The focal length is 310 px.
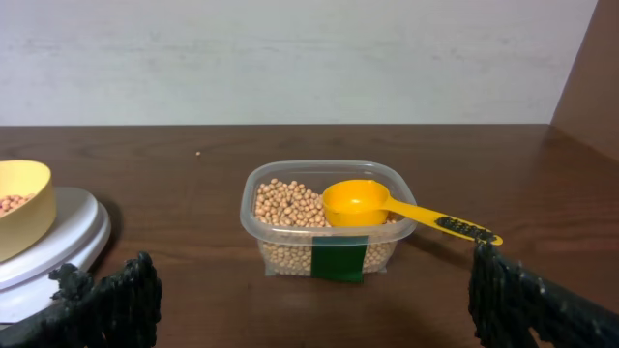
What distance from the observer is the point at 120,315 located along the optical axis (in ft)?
0.26

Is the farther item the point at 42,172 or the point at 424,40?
the point at 424,40

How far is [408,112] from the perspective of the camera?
626 mm

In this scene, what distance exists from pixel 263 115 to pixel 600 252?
0.52 m

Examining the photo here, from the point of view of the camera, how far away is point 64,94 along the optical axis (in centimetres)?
56.0

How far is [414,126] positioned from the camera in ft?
2.05

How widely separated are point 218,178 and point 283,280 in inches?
8.06

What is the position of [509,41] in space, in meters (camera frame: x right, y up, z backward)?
(0.372, 0.241, -0.570)

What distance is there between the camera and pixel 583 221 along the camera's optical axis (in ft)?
1.24

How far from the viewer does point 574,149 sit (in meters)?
0.55

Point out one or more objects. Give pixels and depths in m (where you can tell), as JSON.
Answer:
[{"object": "yellow scoop", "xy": [387, 208], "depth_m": 0.283}, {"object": "bowl", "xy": [19, 217], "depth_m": 0.251}, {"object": "clear tub", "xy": [328, 256]}, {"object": "brown panel", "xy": [590, 78], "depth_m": 0.571}]

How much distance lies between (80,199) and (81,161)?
0.608 ft

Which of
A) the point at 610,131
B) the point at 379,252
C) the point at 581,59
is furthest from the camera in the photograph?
the point at 581,59

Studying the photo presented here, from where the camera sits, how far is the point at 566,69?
60.5cm

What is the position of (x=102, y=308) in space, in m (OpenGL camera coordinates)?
(-0.048, -0.032, -0.073)

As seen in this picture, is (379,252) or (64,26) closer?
(379,252)

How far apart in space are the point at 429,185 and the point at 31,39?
0.67m

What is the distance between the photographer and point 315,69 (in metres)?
0.57
